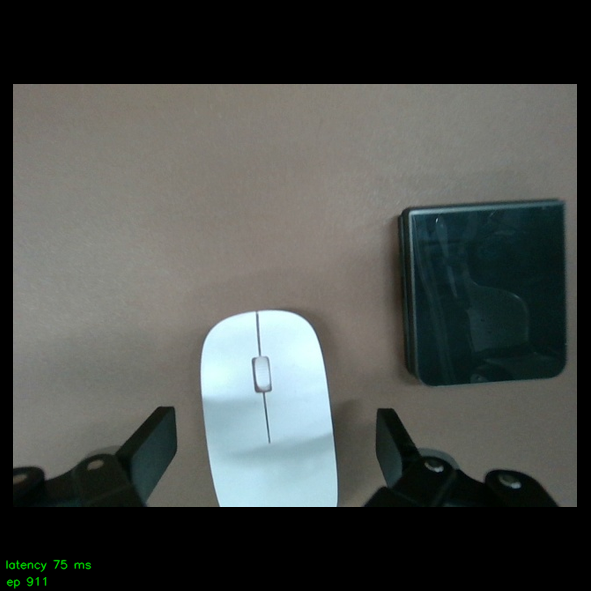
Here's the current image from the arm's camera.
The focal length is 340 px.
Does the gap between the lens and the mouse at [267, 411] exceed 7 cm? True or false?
True.
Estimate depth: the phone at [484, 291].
~15.6 cm.
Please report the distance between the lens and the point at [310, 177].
~16.5 cm.
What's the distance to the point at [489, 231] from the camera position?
~15.4 cm.
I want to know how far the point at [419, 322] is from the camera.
~15.6 cm.
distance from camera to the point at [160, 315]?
~16.9 cm.
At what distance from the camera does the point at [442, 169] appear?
~16.6 cm.
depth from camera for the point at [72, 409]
~17.2 cm.
